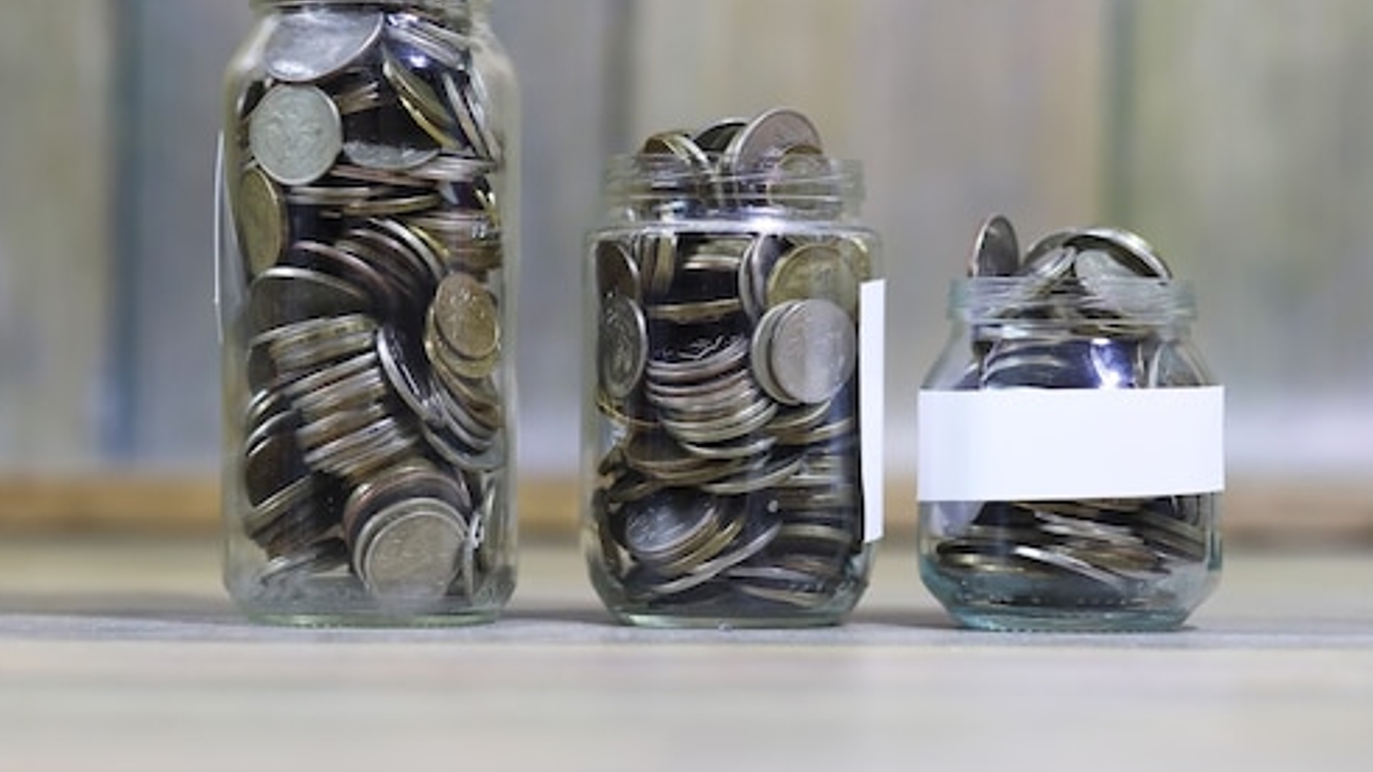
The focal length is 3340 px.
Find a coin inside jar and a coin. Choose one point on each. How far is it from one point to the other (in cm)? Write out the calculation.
Coin inside jar: at (320, 43), depth ~ 73.1 cm
Coin: at (297, 297), depth ~ 72.3 cm
Difference in the image plane ~ 5.6 cm
Depth difference = 73.1 - 72.3 = 0.8 cm
Distance = sqrt(difference in the image plane**2 + depth difference**2) = sqrt(5.6**2 + 0.8**2) = 5.7 cm
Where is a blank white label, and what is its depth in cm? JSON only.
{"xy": [1069, 443], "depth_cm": 71.8}
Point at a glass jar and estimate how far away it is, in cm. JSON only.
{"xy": [370, 292], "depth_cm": 71.9}
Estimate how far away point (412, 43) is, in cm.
73.1
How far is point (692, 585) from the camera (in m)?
0.724
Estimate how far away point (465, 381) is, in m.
0.722
